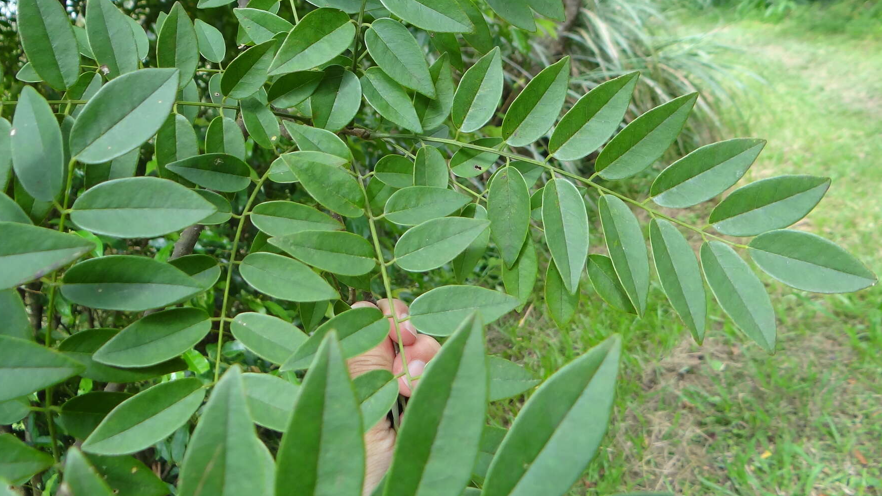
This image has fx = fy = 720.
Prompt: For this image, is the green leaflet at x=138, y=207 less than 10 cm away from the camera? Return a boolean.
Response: false

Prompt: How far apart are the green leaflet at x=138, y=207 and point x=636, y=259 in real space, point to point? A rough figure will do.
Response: 24 cm

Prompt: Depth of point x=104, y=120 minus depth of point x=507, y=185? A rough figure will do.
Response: -9 cm

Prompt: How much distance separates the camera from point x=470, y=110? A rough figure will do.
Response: 43 cm

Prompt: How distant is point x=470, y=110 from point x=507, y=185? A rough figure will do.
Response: 7 cm

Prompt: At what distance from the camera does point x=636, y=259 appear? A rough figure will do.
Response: 37 cm

